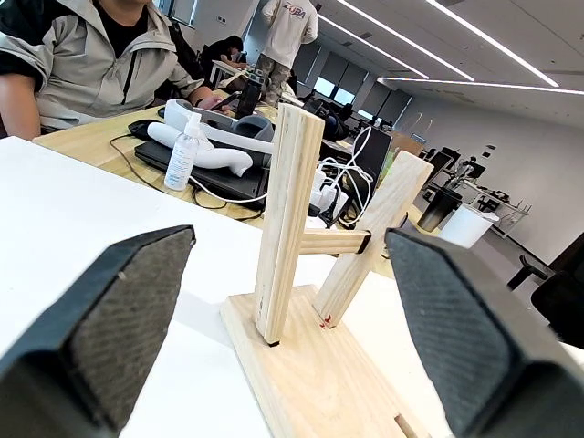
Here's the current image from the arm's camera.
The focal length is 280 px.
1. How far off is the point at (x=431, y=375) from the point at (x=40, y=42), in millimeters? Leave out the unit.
1008
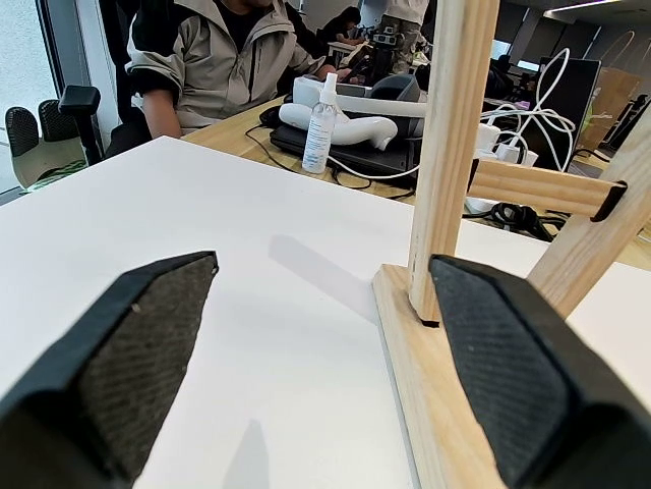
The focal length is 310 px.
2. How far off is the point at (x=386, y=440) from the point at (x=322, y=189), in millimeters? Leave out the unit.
336
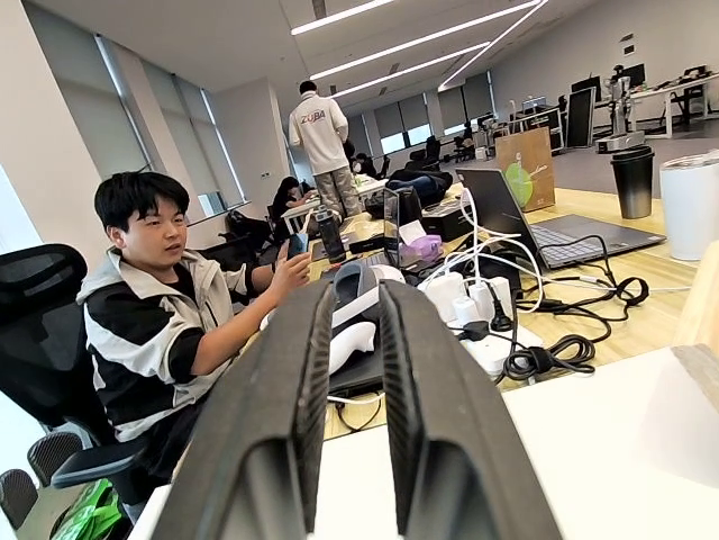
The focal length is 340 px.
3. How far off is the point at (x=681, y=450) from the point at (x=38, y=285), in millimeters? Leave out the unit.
1292
